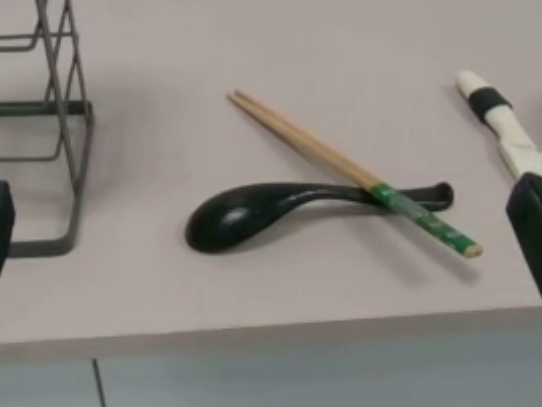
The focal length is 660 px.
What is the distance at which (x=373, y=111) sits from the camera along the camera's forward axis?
19.71 inches

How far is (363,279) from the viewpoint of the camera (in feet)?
1.19

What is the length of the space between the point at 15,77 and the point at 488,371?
0.41 meters

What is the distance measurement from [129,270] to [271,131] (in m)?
0.16

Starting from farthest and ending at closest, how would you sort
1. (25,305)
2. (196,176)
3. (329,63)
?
(329,63) > (196,176) > (25,305)

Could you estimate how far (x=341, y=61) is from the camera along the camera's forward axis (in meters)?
0.56

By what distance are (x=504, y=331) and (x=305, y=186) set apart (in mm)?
132

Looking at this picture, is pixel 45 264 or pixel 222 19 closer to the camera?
pixel 45 264

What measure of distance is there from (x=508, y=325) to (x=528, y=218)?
0.25 m

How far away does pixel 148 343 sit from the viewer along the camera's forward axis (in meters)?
0.33

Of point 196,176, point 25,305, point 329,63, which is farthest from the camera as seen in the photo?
point 329,63

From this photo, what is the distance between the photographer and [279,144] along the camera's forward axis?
0.46 metres

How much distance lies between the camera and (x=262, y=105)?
48.8cm

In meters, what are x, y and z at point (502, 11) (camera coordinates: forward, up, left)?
(0.662, 0.184, -0.220)

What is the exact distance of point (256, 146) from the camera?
1.507 ft

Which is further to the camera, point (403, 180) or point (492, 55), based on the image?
point (492, 55)

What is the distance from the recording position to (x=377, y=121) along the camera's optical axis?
49.0cm

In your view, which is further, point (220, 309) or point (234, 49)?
point (234, 49)

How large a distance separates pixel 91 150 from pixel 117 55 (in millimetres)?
144

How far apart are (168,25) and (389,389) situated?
1.255 feet

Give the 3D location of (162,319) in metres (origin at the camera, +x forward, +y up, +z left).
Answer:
(0.333, -0.059, 0.057)

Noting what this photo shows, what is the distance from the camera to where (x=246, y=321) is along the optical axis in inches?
13.19

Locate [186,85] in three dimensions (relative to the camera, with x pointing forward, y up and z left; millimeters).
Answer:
(523, 93, 68)
